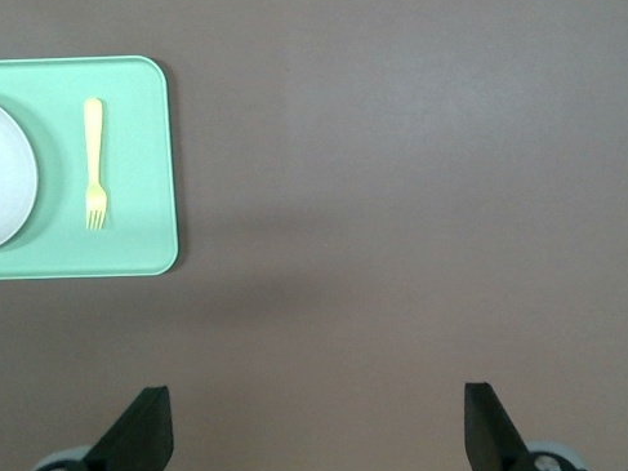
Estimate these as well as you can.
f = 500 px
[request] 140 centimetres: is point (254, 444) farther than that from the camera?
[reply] no
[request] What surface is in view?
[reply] It is a plain, smooth brownish-grey surface, perhaps a tabletop.
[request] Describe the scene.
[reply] A mint green tray sits at the left edge of the view, holding a pale yellow fork and a white plate that is partly cut off. The rest of the brownish-grey surface is mostly bare. Two dark gripper fingers show at the bottom of the photo.
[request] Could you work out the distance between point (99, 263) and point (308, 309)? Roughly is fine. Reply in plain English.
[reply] They're about 27 centimetres apart.
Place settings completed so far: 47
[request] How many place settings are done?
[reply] 47 place settings
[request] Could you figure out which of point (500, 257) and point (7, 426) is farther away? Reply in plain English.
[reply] The farther one is point (7, 426).
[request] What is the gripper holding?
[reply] Nothing; it's empty.
